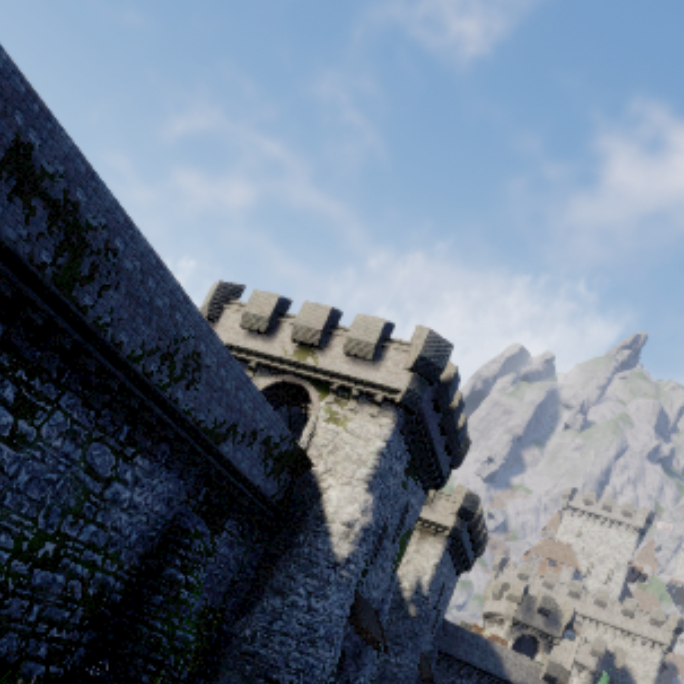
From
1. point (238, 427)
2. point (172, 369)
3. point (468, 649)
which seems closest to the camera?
point (172, 369)

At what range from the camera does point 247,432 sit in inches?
921

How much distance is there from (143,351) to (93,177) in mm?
4252

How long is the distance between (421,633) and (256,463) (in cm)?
2518

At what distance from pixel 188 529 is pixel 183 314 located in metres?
6.75

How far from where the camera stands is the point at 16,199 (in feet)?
44.8

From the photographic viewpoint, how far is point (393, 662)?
138 feet

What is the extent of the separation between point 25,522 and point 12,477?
50.9 inches

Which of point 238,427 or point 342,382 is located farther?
point 342,382

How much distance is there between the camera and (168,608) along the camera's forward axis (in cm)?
1982

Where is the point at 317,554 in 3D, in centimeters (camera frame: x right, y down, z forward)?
(-99, 820, 2663)

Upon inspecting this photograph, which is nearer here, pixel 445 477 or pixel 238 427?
pixel 238 427

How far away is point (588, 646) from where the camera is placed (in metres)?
74.9

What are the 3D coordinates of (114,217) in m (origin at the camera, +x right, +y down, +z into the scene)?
(-4.93, -2.50, 16.06)

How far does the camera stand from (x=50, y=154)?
46.7ft

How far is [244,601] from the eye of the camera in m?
26.8

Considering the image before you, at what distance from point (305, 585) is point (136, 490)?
9.39 meters

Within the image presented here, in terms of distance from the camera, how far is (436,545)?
46002mm

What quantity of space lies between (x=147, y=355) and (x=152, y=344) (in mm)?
303

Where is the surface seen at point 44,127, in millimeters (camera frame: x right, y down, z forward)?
(-5498, -3764, 14003)

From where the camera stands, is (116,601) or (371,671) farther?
(371,671)

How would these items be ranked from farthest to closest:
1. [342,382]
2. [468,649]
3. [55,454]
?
[468,649]
[342,382]
[55,454]

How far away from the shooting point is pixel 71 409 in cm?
1646
